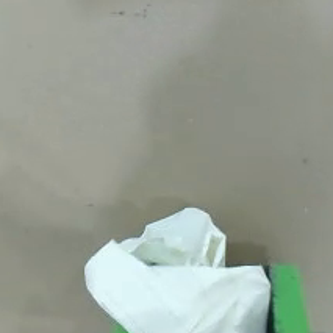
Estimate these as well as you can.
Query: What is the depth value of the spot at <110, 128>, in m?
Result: The depth is 0.149 meters.
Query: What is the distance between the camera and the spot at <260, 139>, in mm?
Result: 146 millimeters.
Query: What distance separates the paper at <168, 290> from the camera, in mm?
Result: It's about 120 millimeters away.
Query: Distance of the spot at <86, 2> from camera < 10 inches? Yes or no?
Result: Yes.
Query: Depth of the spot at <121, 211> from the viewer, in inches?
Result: 6.2 inches, roughly.
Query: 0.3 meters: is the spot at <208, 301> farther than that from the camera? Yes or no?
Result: No.
